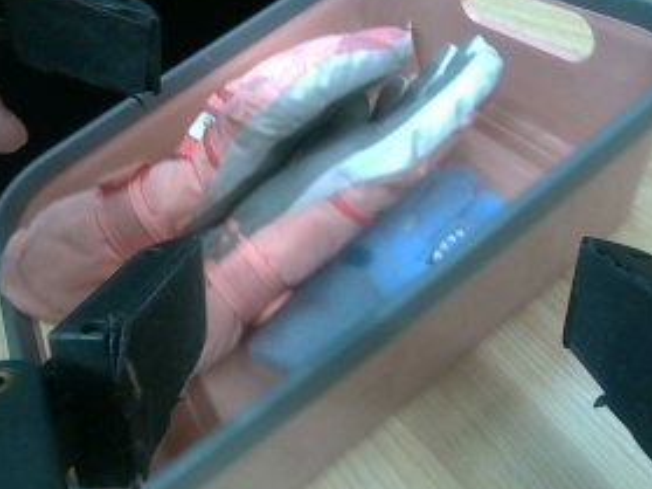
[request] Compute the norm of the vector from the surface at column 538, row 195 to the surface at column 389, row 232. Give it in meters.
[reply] 0.093 meters
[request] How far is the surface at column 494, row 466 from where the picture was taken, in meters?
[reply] 0.194 meters
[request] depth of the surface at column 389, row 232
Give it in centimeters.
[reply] 23.9 centimeters
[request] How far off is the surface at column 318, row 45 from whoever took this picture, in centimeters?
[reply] 19.9 centimeters
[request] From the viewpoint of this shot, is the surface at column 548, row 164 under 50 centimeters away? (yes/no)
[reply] Yes
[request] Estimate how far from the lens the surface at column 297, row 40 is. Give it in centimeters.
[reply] 28.8 centimeters
